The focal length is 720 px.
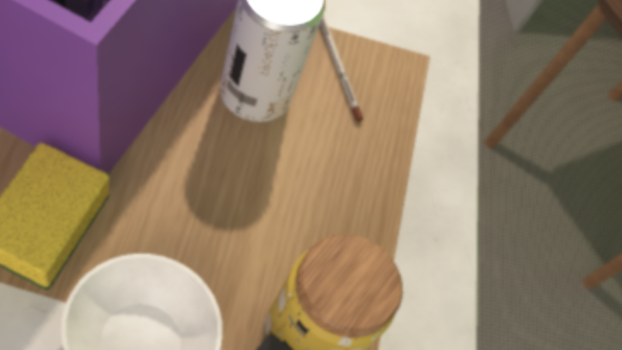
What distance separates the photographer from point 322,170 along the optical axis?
25.20 inches

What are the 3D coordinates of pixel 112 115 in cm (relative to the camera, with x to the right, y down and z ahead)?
(-14.8, -4.4, 52.7)

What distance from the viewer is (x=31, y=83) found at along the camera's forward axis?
1.667 feet

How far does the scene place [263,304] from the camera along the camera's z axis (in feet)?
1.840

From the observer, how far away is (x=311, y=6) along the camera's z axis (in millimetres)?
565

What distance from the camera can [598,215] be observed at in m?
1.747

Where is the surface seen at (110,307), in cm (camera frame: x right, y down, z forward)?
(-15.1, 10.0, 51.9)

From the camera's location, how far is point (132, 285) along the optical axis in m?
0.526

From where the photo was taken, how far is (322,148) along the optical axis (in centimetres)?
65.2

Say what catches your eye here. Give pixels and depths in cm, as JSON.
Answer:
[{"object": "jar", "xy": [336, 301], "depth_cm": 46.2}, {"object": "bowl", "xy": [141, 330], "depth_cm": 52.0}, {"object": "sponge", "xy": [41, 215], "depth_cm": 51.6}]

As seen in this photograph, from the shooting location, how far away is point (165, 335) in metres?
0.523
